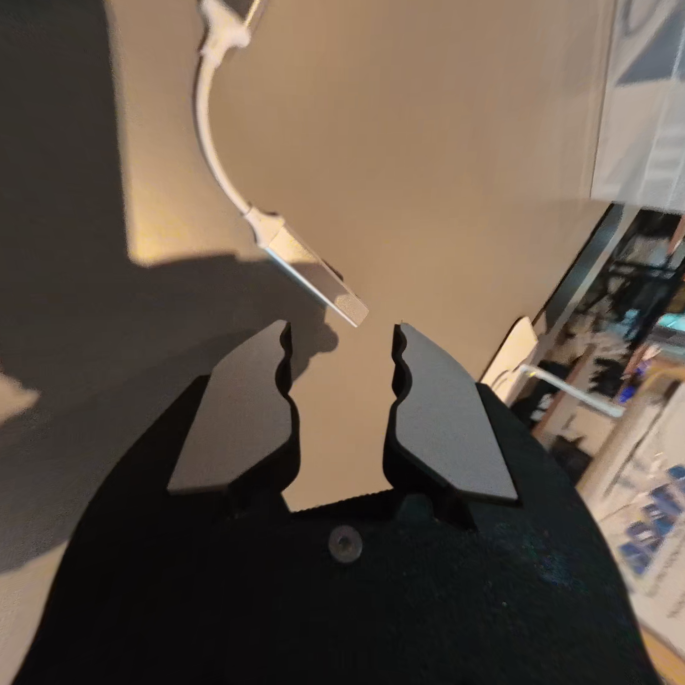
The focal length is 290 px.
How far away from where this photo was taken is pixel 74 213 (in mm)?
97

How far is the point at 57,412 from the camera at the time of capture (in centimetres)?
11.5

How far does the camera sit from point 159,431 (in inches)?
2.88

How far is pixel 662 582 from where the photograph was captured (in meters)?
0.33

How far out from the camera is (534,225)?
1.046 ft

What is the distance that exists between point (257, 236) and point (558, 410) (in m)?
1.77

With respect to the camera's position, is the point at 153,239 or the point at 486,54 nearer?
the point at 153,239

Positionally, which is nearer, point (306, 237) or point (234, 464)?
point (234, 464)

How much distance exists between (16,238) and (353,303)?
14.9cm

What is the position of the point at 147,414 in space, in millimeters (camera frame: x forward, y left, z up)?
(137, 93, -35)

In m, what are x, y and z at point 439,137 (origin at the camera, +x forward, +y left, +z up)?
(0.184, -0.062, 0.131)

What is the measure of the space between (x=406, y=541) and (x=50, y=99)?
5.85 inches

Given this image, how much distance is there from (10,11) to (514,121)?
282mm

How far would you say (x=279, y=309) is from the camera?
160 mm

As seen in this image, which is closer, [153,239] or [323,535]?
[323,535]

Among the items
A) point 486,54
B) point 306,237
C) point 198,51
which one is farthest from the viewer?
point 486,54

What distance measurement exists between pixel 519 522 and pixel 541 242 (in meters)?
0.39

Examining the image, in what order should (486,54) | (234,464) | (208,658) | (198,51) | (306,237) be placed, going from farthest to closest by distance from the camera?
(486,54) > (306,237) > (198,51) > (234,464) > (208,658)

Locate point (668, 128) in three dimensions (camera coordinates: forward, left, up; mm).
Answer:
(282, -320, 210)

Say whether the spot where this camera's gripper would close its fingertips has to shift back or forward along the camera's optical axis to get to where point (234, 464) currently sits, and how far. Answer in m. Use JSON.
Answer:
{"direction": "back", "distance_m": 0.078}

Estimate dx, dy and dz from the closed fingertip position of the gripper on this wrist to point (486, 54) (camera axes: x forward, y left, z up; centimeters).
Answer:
(3.7, -9.0, 17.3)

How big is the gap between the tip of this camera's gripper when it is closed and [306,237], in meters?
0.05

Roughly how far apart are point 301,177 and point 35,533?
0.20 m

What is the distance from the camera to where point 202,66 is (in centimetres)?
10.0

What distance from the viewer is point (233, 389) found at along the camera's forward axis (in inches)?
3.42

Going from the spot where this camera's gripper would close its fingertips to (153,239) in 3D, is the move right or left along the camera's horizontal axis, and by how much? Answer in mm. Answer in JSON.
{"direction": "left", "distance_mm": 75}

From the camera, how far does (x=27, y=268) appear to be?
9.5 cm
